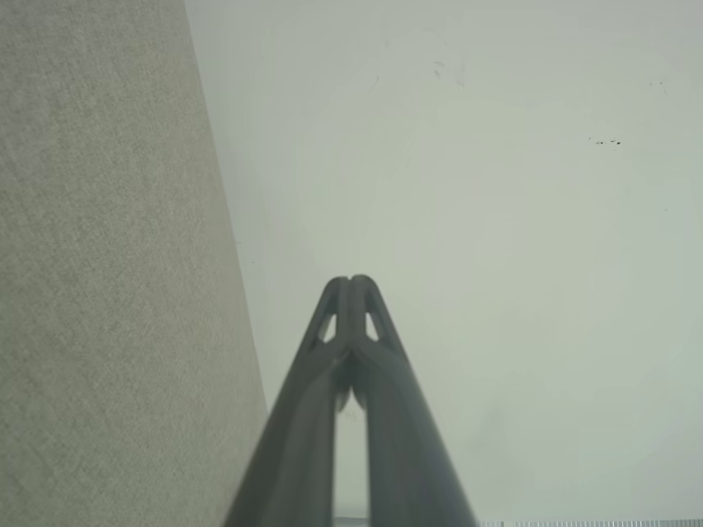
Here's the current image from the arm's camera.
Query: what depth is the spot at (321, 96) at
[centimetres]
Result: 54.9cm
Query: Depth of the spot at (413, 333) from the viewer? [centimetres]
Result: 78.9cm
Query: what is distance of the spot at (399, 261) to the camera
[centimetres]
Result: 69.9cm
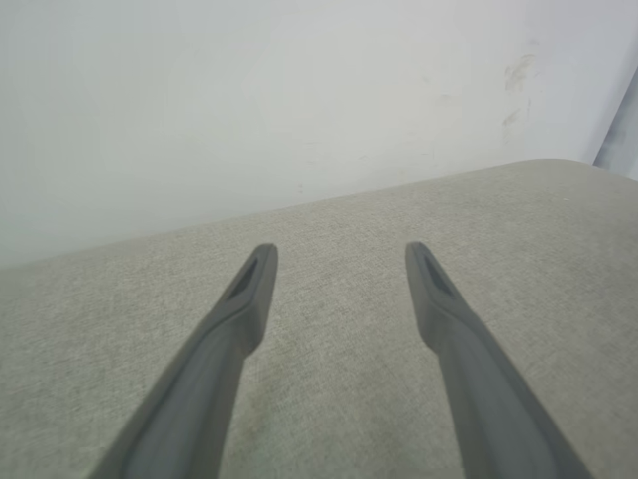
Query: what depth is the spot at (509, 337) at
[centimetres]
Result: 17.9cm
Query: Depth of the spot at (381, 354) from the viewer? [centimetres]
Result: 17.3cm
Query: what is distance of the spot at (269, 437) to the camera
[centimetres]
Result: 14.1cm
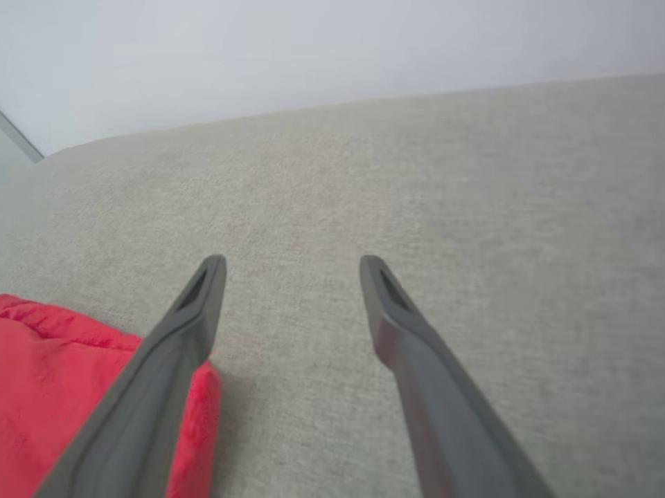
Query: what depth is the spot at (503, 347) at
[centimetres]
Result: 16.8cm
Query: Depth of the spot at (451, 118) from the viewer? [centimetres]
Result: 30.8cm
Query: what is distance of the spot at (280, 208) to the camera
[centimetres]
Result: 26.6cm
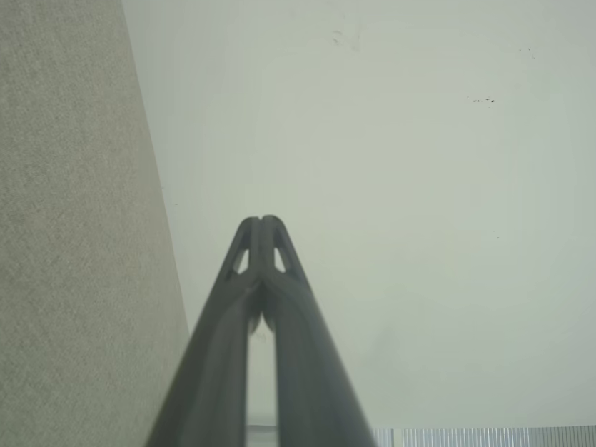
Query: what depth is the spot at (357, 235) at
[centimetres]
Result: 75.7cm
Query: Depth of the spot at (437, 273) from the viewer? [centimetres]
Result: 83.0cm
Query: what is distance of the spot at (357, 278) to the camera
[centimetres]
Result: 83.0cm
